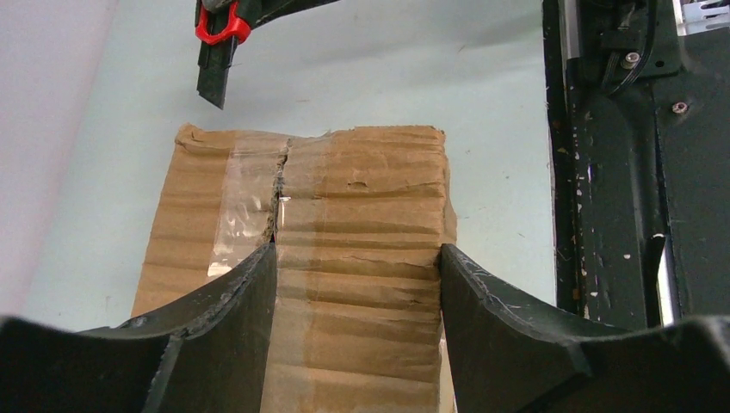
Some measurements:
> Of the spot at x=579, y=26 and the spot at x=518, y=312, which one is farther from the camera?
the spot at x=579, y=26
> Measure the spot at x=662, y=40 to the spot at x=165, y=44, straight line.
0.65 meters
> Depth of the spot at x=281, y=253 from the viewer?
0.15 meters
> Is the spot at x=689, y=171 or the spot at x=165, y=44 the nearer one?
the spot at x=689, y=171
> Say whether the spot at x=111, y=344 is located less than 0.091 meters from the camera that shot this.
yes
